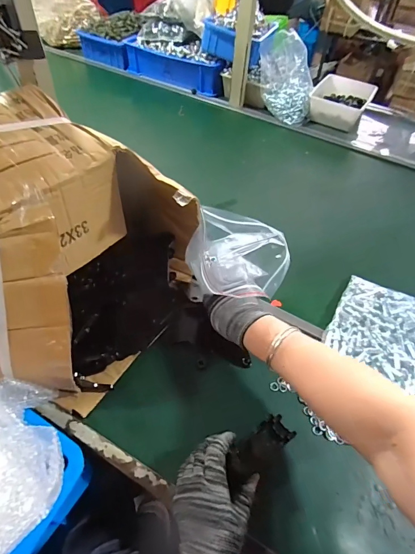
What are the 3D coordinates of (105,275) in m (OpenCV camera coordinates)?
(-0.148, -0.003, 0.511)

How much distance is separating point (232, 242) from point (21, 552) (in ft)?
1.392

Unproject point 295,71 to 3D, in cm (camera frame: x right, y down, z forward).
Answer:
(26.4, -61.9, 106.4)

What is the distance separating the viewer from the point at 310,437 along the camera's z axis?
0.475 m

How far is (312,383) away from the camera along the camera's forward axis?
15.42 inches

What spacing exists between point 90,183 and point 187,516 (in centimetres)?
38.7

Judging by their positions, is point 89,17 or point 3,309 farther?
point 89,17

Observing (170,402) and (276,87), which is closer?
(170,402)

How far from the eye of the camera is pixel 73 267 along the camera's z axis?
0.433 m

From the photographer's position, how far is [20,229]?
0.344 m

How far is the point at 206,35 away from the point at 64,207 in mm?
893

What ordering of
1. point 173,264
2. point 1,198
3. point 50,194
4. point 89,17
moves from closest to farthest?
point 1,198
point 50,194
point 173,264
point 89,17

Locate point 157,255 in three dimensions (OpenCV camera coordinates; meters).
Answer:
(-0.076, -0.033, 0.541)

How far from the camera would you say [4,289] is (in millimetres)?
359

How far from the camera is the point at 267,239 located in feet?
1.603

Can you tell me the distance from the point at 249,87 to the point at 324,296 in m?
0.753

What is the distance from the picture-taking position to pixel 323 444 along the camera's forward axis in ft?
1.535

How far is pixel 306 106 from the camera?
1024mm

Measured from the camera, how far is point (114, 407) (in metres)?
0.489

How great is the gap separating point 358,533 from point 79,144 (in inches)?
22.08

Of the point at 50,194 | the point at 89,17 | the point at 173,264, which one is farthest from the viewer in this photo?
the point at 89,17

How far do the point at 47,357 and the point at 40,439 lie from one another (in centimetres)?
8.7

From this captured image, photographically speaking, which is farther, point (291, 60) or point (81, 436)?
point (291, 60)
